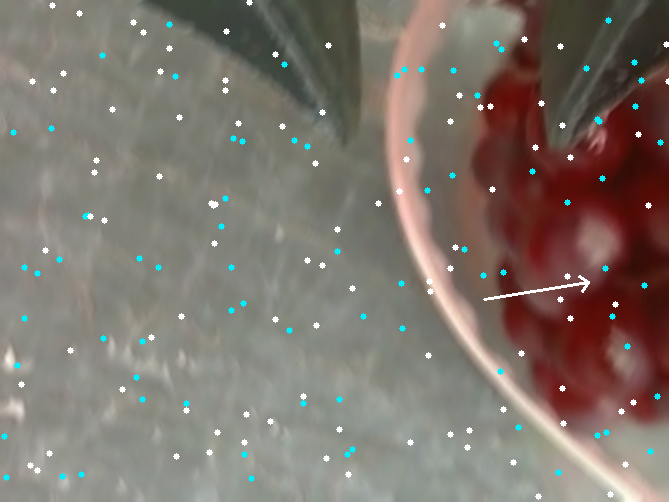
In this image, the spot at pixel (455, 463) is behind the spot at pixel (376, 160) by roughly 7.8 cm.
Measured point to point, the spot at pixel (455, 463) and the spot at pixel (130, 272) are 20.1 cm apart.
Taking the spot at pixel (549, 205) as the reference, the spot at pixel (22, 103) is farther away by 19.2 cm.
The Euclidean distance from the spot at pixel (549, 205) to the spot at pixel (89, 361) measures 29.0 cm.
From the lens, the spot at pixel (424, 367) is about 43.0 cm away.
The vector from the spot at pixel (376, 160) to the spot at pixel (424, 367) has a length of 11.4 cm.
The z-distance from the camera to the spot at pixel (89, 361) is 39.8 cm.
